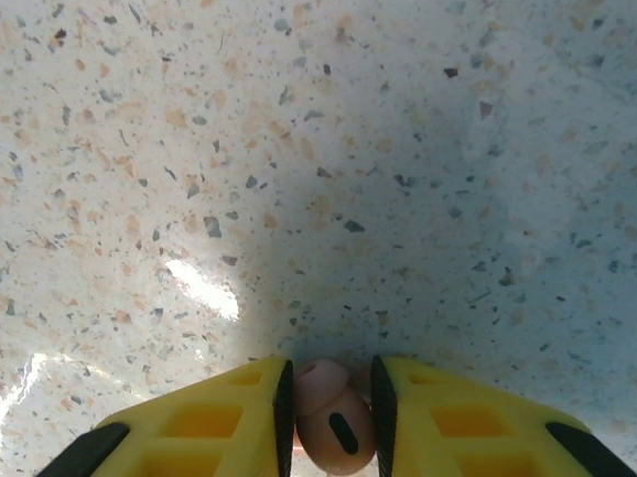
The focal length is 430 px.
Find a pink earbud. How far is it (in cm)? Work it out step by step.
Location: (333, 416)
Opposite edges: (298, 434), (364, 401)
Apparent span = √((364 − 298)² + (434 − 401)²) = 74 px
Physical span ≈ 1.4 cm
Distance from the camera = focal length × physical span / apparent span = 430 × 1.4 / 74 = 8.1 cm
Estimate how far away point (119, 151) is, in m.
0.084
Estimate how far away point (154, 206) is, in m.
0.087
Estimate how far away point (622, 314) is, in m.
0.081
